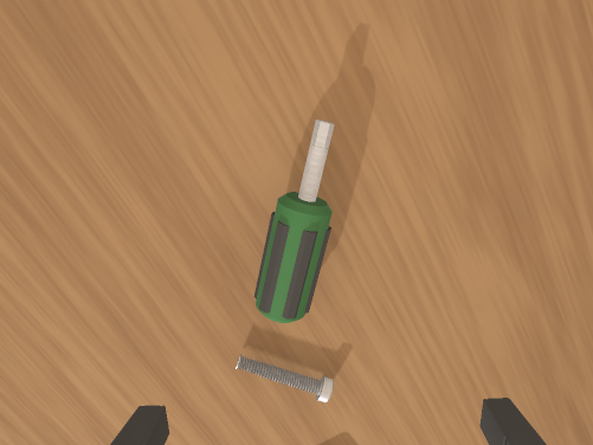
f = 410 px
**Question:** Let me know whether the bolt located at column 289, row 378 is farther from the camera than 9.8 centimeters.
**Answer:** yep

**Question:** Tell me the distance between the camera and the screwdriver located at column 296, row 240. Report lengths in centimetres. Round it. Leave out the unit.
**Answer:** 17

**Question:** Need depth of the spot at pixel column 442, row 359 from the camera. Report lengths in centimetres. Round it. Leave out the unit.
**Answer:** 21

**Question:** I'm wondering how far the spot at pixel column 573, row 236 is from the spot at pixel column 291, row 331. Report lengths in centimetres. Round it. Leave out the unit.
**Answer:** 14

